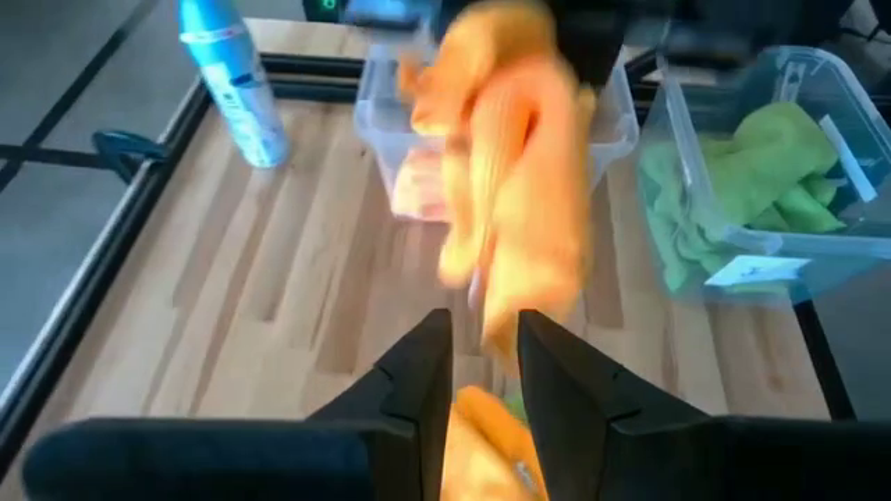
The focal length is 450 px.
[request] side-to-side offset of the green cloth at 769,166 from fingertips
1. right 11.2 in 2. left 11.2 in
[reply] 1
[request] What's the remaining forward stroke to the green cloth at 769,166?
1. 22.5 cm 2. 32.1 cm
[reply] 2
